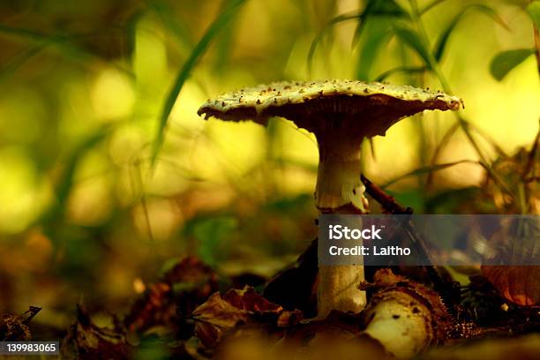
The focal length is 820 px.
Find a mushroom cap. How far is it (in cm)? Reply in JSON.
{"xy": [330, 104], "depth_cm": 30.4}
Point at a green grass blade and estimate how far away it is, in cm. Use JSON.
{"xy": [429, 170], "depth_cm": 38.9}
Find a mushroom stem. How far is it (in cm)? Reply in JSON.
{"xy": [340, 200], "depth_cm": 32.8}
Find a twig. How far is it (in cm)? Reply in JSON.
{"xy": [417, 243], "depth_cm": 33.4}
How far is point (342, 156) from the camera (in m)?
0.329
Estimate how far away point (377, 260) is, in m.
0.342
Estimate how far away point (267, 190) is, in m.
0.522
